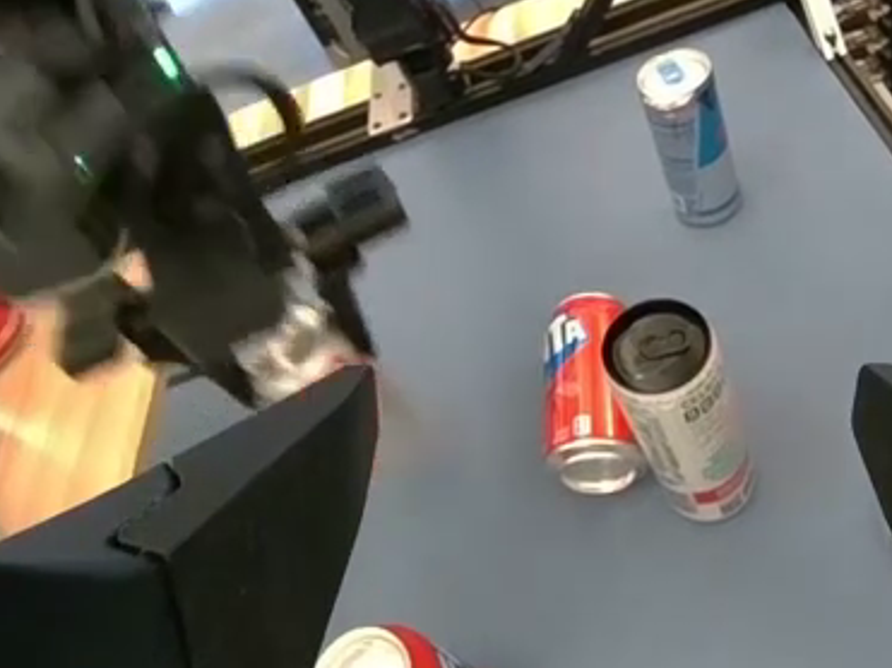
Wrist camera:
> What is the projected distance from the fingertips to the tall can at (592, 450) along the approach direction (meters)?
~0.291 m
